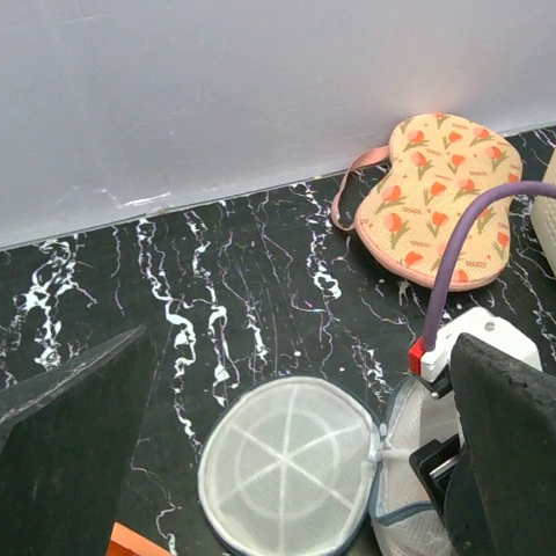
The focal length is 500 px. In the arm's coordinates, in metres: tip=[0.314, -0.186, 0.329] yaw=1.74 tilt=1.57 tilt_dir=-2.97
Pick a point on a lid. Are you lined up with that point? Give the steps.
Lid: pixel (287, 466)
Going straight down, the gripper lands: below the picture
Gap right in the picture ≈ -0.011 m
Gap up in the picture ≈ 0.071 m
Picture right, in the arm's axes = (cos(yaw), sin(yaw)) = (cos(1.74), sin(1.74)) = (-0.168, 0.986)
Picture up, in the arm's axes = (-sin(yaw), cos(yaw)) = (-0.986, -0.168)
Move = gap right × picture right + gap up × picture up = -0.011 × (-0.168, 0.986) + 0.071 × (-0.986, -0.168) = (-0.068, -0.023) m
New position = tip + move = (0.314, -0.186) + (-0.068, -0.023) = (0.246, -0.209) m
Length of the move = √((-0.068)² + (-0.023)²) = 0.072 m
Lined up (within 0.02 m)? 0.072 ≥ 0.02, so no
